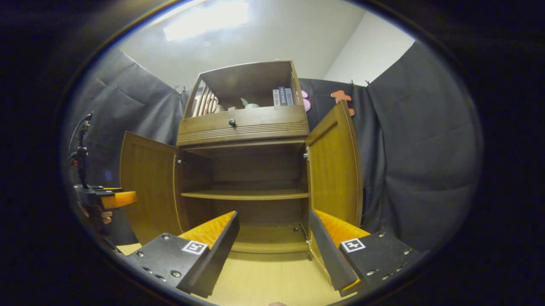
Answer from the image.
Input: Depth-wise, which is further back, the spot at (224, 94) or the spot at (207, 160)?
Output: The spot at (224, 94)
Input: Work out how far the spot at (254, 240) is from the spot at (207, 160). [inches]
Output: 23.2 inches
Input: Please tell me whether the spot at (210, 111) or the spot at (301, 117) is farther from the camera.
Output: The spot at (210, 111)
Input: Depth-wise, the spot at (310, 179) or the spot at (331, 196): which comes first?
Output: The spot at (331, 196)
Input: Report the depth value at the spot at (254, 240). [inches]
Output: 23.4 inches
